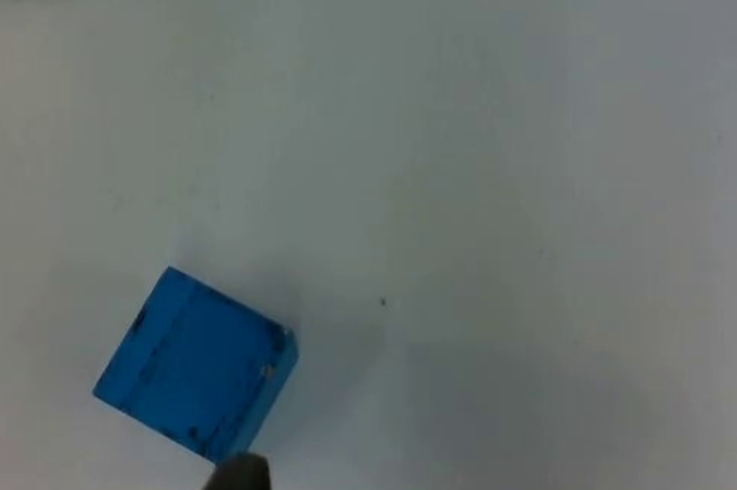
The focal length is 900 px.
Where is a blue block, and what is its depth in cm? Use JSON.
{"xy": [199, 367], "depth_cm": 29.2}
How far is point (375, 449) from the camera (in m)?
0.331
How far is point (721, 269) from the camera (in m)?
0.341
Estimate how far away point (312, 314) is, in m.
0.345
